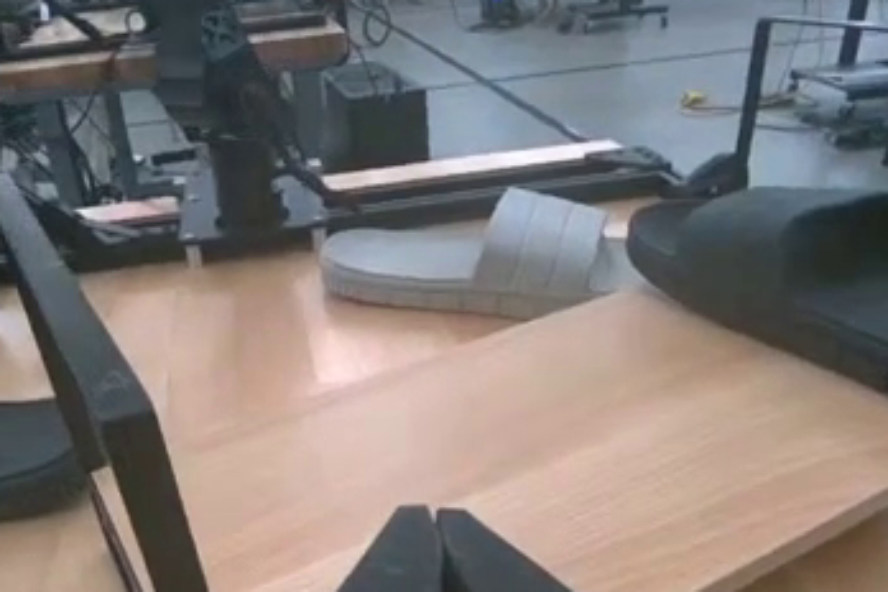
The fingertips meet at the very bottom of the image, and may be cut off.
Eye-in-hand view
Is the separation between the black slide at pixel column 787, row 259 and the tool tip below 50 centimetres? Write 1 for yes and 0 for no. 1
